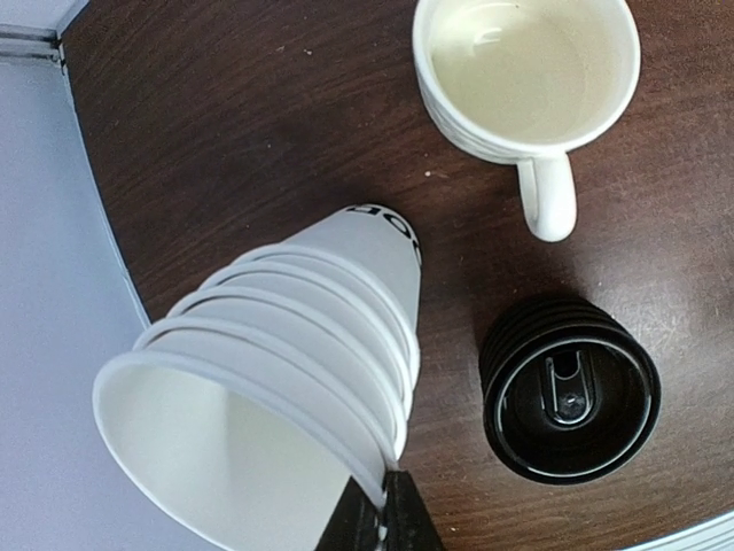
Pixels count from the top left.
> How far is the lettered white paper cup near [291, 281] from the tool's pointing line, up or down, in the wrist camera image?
4.2 centimeters up.
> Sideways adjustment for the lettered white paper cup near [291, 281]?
2.7 centimeters to the left.
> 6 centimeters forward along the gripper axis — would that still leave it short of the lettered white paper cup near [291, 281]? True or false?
False.
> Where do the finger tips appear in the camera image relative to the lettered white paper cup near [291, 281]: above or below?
Below.
